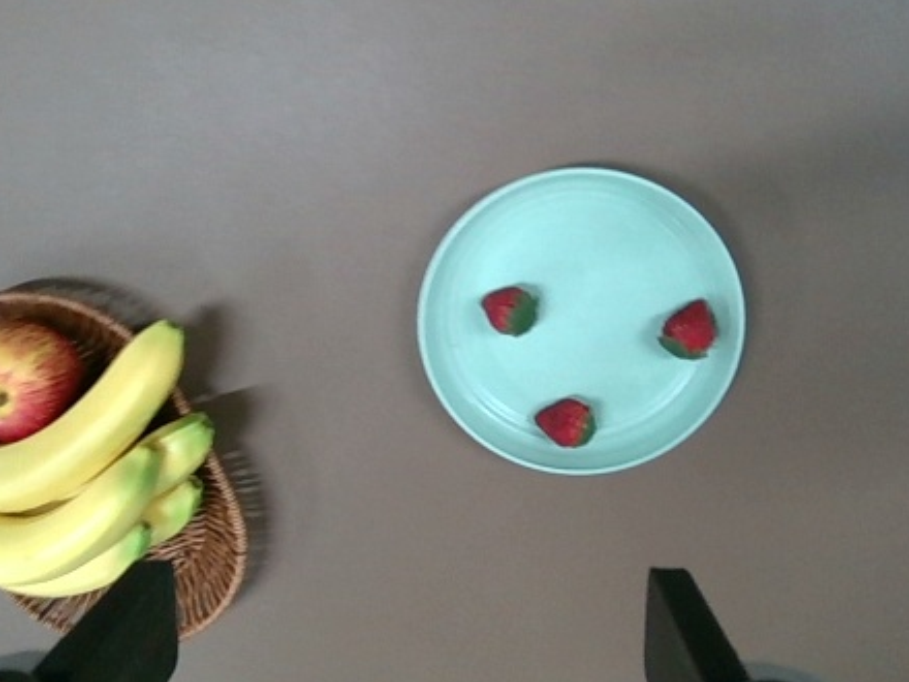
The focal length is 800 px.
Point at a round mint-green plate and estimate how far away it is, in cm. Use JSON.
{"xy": [614, 251], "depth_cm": 49.6}
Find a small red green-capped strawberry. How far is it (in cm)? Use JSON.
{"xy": [509, 306], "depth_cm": 48.2}
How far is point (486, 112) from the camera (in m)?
0.480
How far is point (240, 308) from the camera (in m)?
0.531
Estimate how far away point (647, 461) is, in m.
0.542
